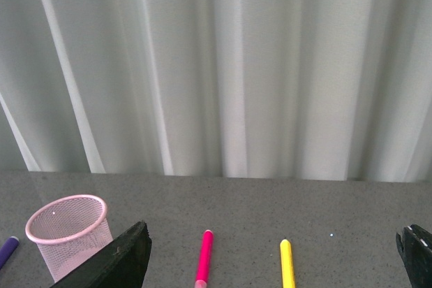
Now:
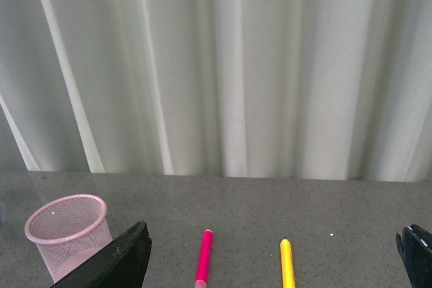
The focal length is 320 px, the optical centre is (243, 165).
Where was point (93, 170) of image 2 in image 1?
[93, 171]
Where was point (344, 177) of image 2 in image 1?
[344, 178]
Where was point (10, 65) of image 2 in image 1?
[11, 65]
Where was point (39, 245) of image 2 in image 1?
[40, 245]
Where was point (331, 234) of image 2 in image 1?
[330, 234]
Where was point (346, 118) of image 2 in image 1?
[346, 119]
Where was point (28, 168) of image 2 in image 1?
[29, 169]
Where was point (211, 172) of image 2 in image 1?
[211, 172]
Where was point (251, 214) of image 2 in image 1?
[251, 215]
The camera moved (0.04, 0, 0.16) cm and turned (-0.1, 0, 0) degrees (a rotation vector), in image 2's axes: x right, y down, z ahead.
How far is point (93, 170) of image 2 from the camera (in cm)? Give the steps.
Match in image 1: (93, 171)
Lens distortion: small
Without the rotation = (93, 171) rotated by (0.1, 0, 0) degrees = (93, 170)
Disparity in x = 93 - 93 = 0 px, too small to triangulate
Depth ≈ 67.6 cm
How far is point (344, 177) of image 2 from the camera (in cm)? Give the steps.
Match in image 1: (344, 178)
Lens distortion: small
Without the rotation = (344, 178) rotated by (0.1, 0, 0) degrees = (344, 177)
Disparity in x = 344 - 344 = 0 px, too small to triangulate
Depth ≈ 65.3 cm
